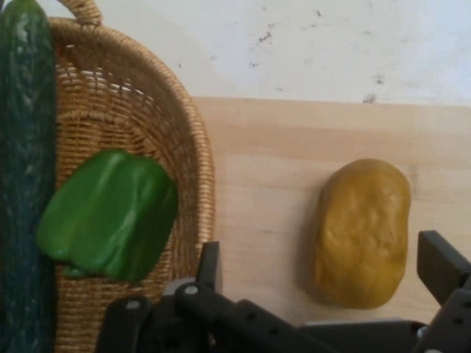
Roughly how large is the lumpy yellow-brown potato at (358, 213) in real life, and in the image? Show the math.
Actual size ≈ 9.4 cm
Edge pixels: (353, 308), (361, 159)
Apparent size = √((361 - 353)² + (308 - 159)²) = 149 px
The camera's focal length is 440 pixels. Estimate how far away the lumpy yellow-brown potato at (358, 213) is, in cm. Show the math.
Depth = focal length × actual size / apparent size = 440 × 9.4 / 149 = 27.8 cm
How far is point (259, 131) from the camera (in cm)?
35.2
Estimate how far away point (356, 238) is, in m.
0.263
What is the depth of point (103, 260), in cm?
26.5
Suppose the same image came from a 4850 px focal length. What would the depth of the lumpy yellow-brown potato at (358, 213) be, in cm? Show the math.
Depth = focal length × actual size / apparent size = 4850 × 9.4 / 149 = 306.0 cm
